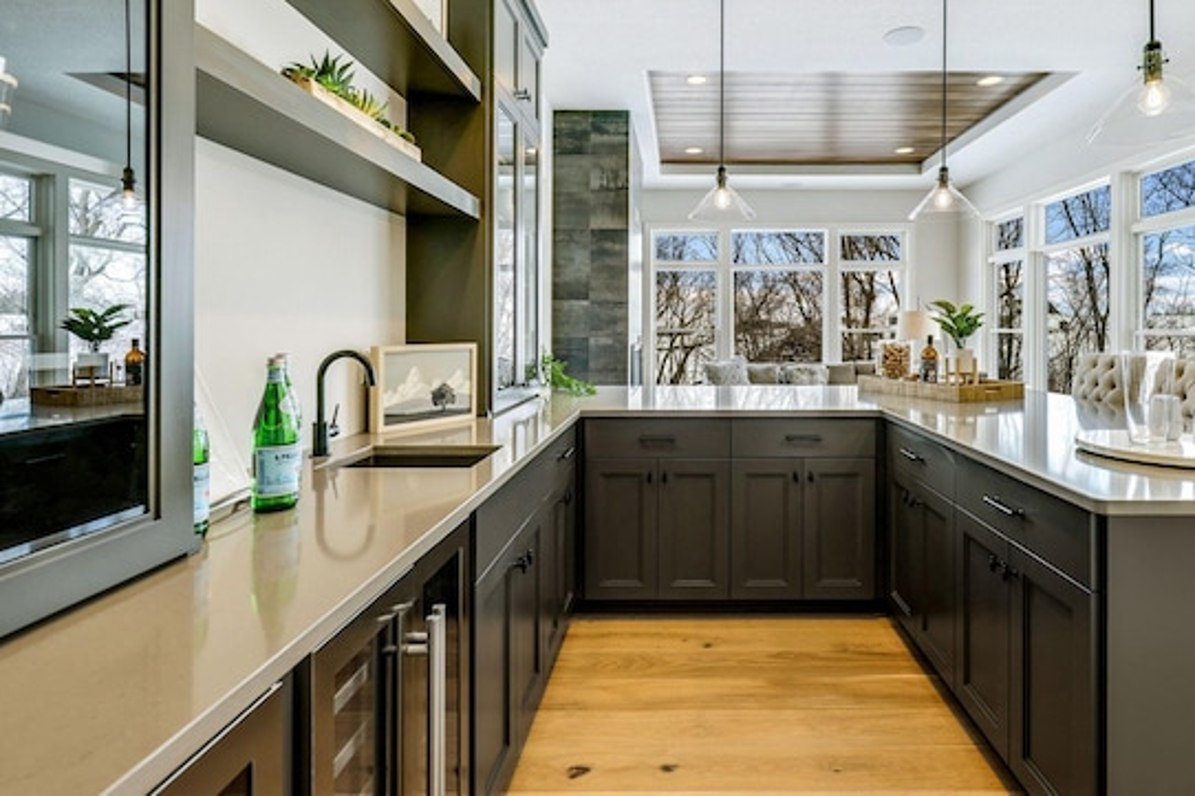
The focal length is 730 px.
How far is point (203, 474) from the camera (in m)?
1.110
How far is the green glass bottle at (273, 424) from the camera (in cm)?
130.9
